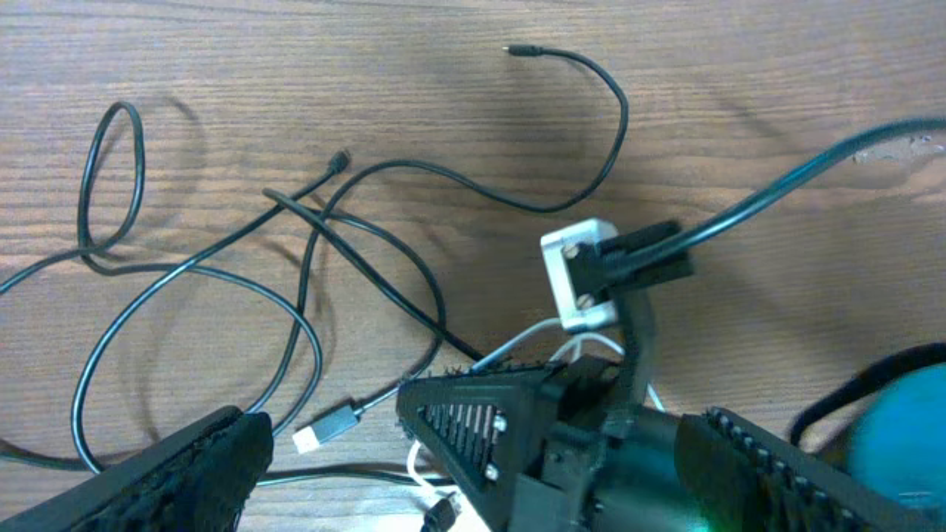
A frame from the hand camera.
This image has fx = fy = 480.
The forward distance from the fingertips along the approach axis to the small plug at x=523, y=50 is 0.33 m.
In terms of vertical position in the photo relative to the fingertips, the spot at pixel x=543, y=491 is further down.
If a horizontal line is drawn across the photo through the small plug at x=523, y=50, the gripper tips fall below it.
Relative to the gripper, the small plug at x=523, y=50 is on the right.
